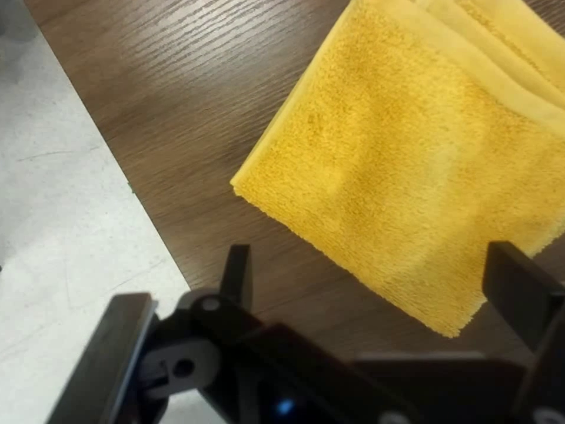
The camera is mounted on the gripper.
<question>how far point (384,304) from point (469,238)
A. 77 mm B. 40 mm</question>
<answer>A</answer>
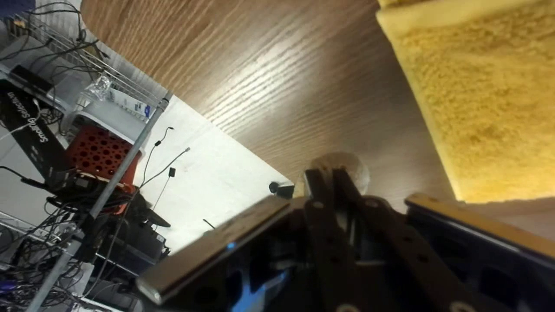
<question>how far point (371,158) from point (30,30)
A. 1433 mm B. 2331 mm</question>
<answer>A</answer>
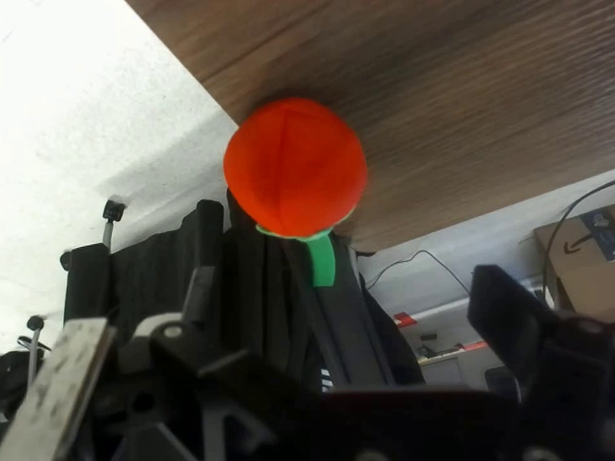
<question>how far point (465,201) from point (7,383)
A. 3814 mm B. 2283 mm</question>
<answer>B</answer>
